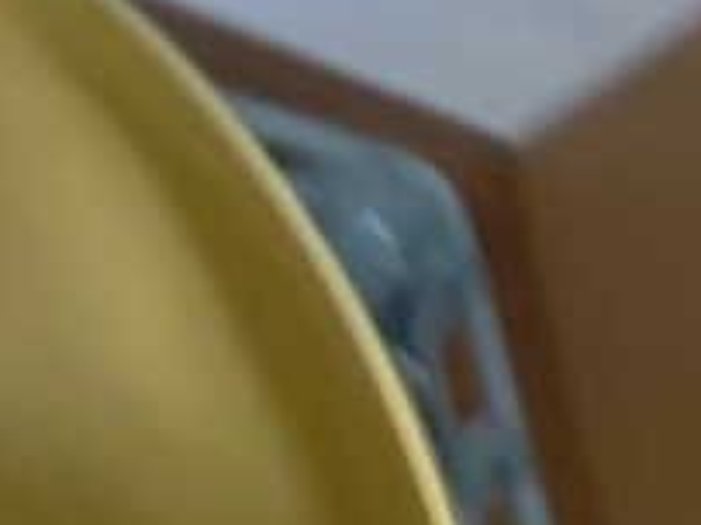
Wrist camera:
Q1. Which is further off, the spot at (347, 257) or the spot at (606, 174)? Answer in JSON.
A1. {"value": "spot at (606, 174)"}

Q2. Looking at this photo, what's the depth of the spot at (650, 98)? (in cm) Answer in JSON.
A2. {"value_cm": 74.9}

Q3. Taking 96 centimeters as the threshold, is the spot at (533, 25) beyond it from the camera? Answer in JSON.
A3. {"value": false}

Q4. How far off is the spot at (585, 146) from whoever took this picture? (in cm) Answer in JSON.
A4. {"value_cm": 78.2}

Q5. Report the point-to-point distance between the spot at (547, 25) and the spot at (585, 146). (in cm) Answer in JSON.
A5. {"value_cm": 10.1}

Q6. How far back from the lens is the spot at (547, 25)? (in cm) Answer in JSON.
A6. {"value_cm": 71.8}

